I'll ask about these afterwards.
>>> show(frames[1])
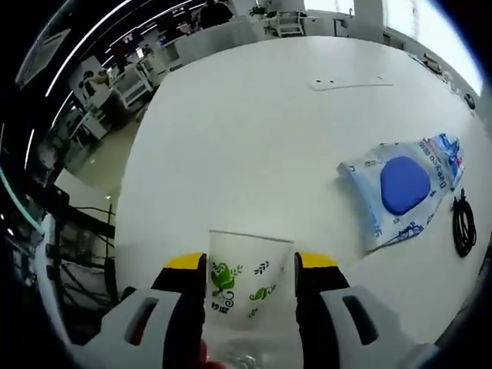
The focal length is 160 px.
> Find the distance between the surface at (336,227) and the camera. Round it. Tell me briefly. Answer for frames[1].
Looks like 15 cm.
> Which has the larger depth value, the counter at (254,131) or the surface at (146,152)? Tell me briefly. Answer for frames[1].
The surface at (146,152), I'd say.
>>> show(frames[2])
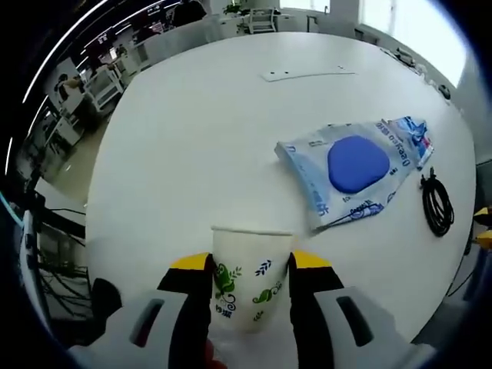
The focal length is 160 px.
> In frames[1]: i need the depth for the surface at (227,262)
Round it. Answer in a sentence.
That's 10 cm.
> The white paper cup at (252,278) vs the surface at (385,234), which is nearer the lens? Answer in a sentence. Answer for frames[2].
The white paper cup at (252,278) is nearer the lens.
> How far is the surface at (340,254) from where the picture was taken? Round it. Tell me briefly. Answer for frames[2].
Depth: 14 cm.
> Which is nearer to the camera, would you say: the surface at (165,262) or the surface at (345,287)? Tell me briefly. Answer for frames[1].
Going with the surface at (345,287).
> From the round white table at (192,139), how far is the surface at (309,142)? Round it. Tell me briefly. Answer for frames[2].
Estimated: 17 cm.
